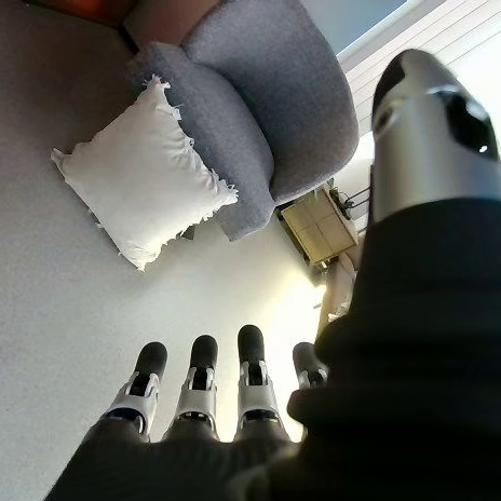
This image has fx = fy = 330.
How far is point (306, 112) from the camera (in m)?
1.294
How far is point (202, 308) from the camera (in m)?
1.176
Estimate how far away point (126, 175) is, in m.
0.851
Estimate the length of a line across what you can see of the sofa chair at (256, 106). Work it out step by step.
Physical size ≈ 59.7 cm
Edges: (203, 19), (309, 191)
Apparent size = √((309 − 203)² + (191 − 19)²) = 202 px
